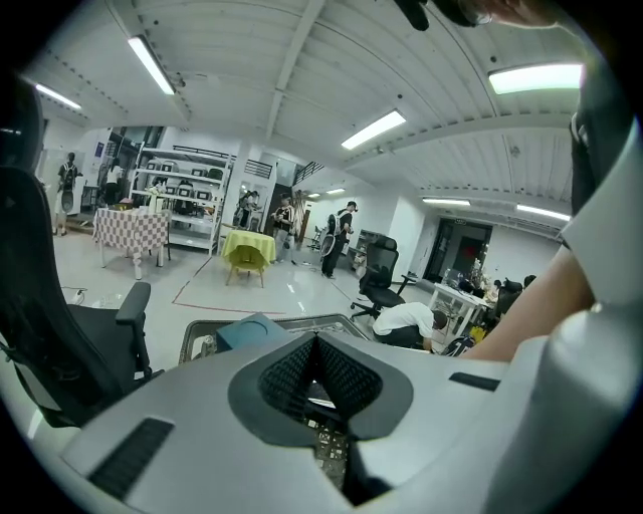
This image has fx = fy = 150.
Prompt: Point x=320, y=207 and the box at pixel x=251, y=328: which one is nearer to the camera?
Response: the box at pixel x=251, y=328

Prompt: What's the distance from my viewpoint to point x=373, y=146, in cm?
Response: around 246.9cm

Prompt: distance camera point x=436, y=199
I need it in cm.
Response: around 293.1cm

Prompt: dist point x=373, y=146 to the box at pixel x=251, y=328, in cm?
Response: around 341.0cm

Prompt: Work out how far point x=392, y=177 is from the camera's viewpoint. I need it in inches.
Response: around 138.9in

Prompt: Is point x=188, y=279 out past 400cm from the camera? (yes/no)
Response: no

